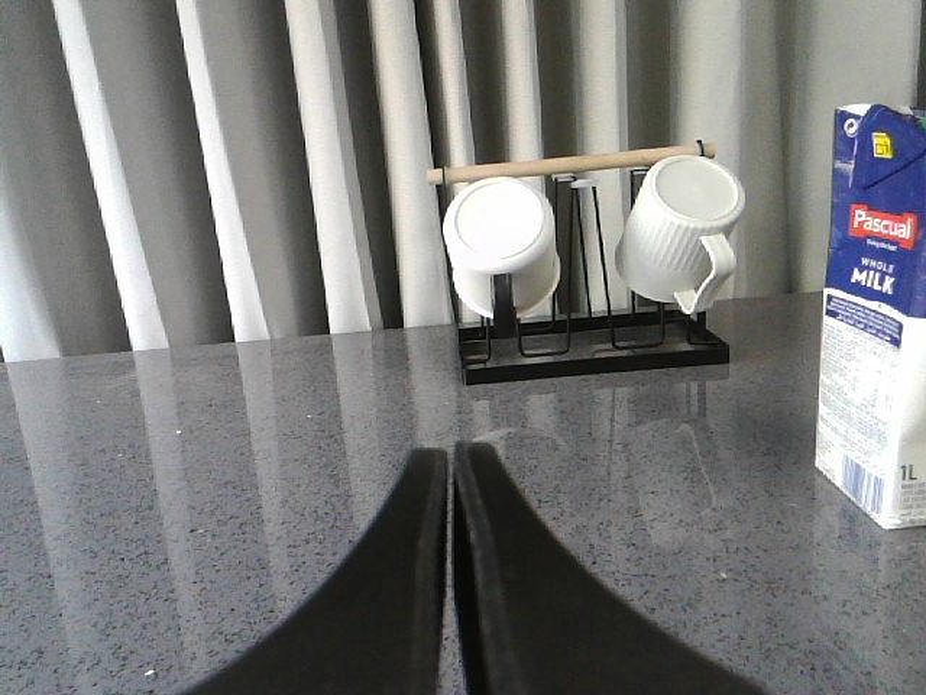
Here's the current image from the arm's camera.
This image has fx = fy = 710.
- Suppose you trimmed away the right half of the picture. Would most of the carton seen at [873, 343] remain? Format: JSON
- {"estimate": "no"}
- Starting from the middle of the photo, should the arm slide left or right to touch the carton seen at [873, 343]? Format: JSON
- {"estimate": "right"}
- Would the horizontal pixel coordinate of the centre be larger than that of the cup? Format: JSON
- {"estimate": "no"}
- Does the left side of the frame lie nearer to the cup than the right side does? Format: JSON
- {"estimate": "no"}
